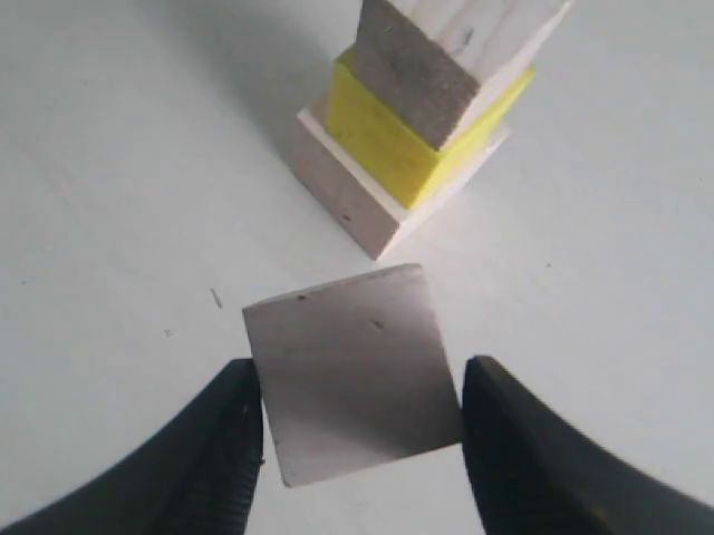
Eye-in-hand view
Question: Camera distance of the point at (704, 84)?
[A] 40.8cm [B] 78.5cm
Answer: [A] 40.8cm

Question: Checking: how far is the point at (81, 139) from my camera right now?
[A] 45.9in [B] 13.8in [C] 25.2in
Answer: [B] 13.8in

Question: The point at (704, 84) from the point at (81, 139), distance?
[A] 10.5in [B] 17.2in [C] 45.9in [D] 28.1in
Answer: [B] 17.2in

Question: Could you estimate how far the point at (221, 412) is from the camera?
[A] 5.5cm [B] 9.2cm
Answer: [B] 9.2cm

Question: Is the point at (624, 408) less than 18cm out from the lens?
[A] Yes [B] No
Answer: [B] No

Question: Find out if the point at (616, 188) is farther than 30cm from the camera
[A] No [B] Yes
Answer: [B] Yes

